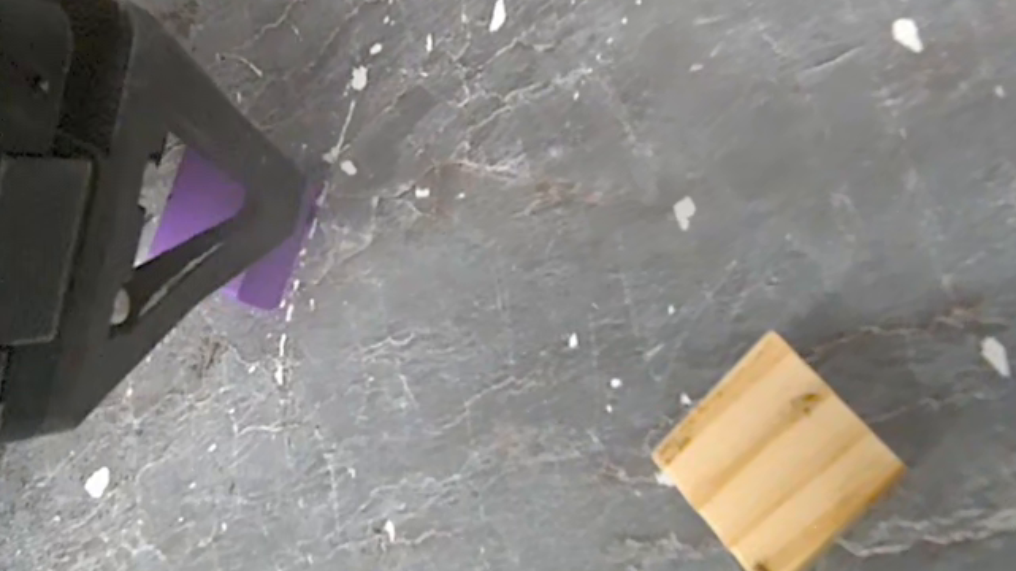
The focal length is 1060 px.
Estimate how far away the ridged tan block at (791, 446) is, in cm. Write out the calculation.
Physical size ≈ 2.9 cm
Endpoints: (710, 525), (839, 400)
Apparent size = √((839 − 710)² + (525 − 400)²) = 180 px
Distance = focal length × physical size ÷ apparent size = 1060 × 2.9 ÷ 180 = 17.1 cm
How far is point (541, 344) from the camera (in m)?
0.216
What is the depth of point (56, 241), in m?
0.161
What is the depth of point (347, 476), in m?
0.230
